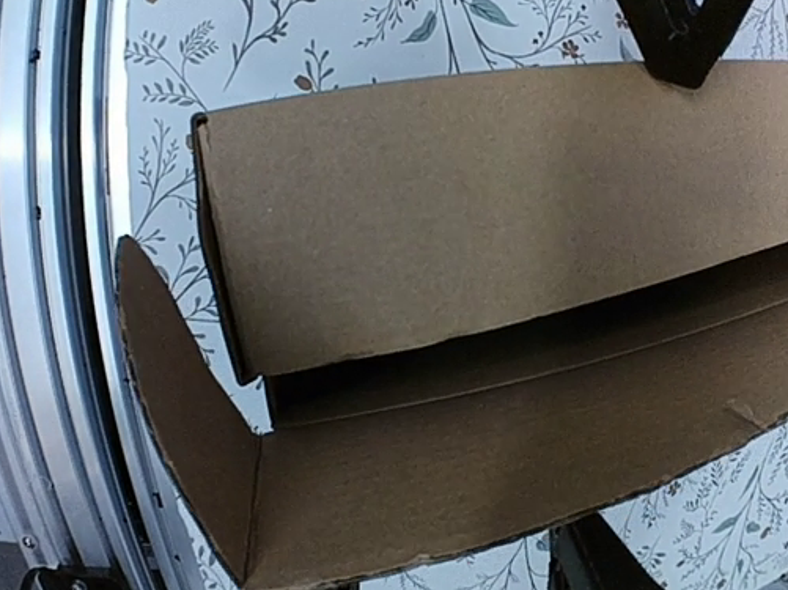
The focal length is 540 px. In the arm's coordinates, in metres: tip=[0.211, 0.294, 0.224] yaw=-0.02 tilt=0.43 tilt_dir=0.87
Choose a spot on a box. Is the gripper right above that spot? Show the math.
Box: at (570, 280)
Where the gripper would land: (341, 289)
Error right in the picture: about 0.038 m
Error up in the picture: about 0.037 m
Picture right, in the arm's axes = (cos(yaw), sin(yaw)) = (cos(-0.02), sin(-0.02)) = (1.000, -0.020)
Picture up, in the arm's axes = (-sin(yaw), cos(yaw)) = (0.020, 1.000)
Move = error right * picture right + error up * picture up = 0.038 * (1.000, -0.020) + 0.037 * (0.020, 1.000) = (0.039, 0.036) m
Goal = tip + move = (0.211, 0.294) + (0.039, 0.036) = (0.250, 0.330) m
Length of the move = sqrt(0.039^2 + 0.036^2) = 0.053 m
Lined up (within 0.02 m)? 0.053 >= 0.02, so no
